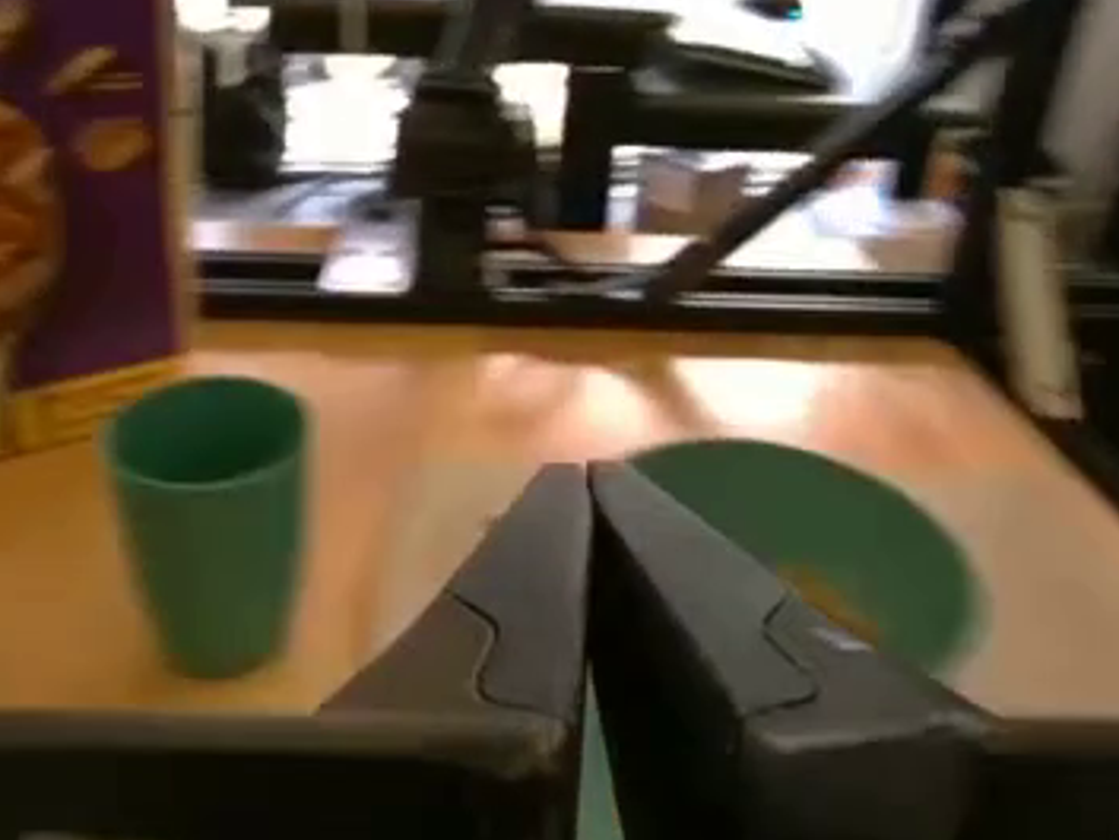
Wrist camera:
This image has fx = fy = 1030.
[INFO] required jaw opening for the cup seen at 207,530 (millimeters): 63
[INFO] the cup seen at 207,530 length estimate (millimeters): 117
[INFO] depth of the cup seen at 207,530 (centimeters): 36.2
